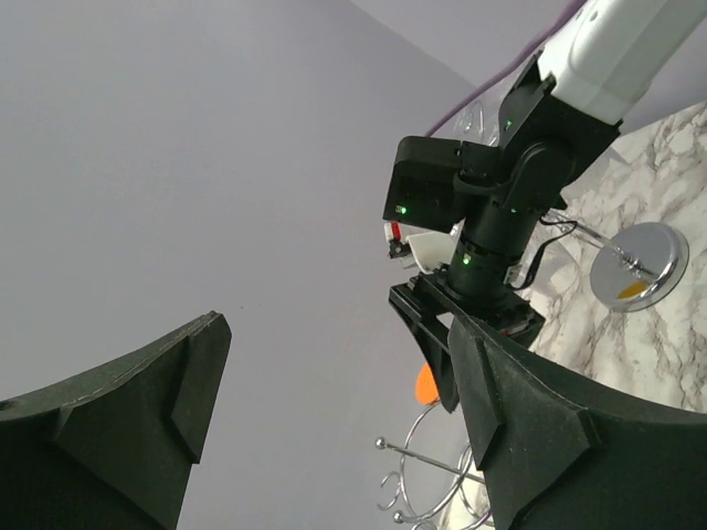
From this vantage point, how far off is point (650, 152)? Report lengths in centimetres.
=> 75.6
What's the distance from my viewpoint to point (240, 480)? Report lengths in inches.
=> 27.4
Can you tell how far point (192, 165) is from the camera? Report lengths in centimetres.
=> 72.0
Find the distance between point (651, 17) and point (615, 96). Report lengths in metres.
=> 0.044
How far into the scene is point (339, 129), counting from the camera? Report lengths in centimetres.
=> 81.8
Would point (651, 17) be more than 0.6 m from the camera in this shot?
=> no
